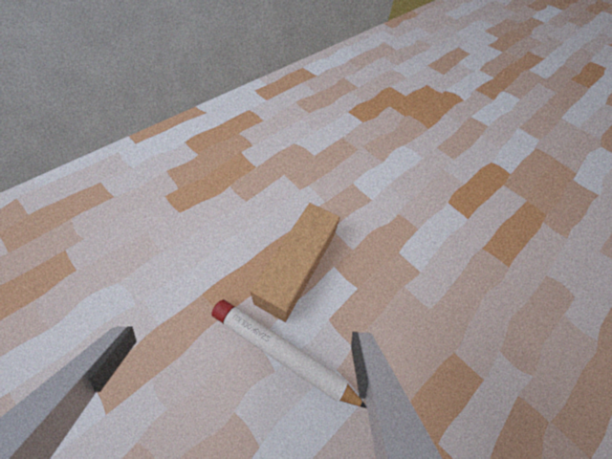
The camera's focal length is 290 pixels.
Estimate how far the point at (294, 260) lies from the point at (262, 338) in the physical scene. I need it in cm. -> Approx. 4.9 centimeters.
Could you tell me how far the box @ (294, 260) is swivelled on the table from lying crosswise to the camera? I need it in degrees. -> Approx. 62°.
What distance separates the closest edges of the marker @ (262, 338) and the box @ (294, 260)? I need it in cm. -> Approx. 0.8 centimeters.
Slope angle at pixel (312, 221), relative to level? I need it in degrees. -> Approx. 0°.
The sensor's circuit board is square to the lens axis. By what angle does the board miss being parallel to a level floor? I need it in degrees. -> Approx. 31°.
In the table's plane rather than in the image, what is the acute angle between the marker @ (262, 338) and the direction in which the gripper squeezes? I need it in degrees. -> Approx. 30°.
